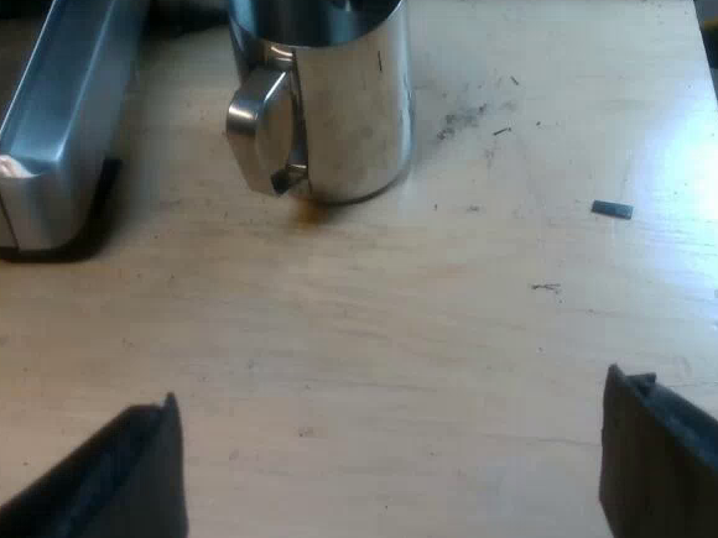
Q: Estimate the depth separation of the spot at x=161, y=267 relative to the spot at x=709, y=362. [inches]
A: 1.8
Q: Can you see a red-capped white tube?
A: No
Q: How far back from the lens is the spot at x=567, y=67, in inches?
A: 15.5
Q: Point to a steel jug, then give the depth in inches.
A: x=343, y=93, 12.1 inches
Q: Locate the wooden worktop with one point.
A: x=467, y=315
Q: Point to a small dark chip.
A: x=612, y=209
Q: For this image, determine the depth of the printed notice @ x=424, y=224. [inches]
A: Not visible
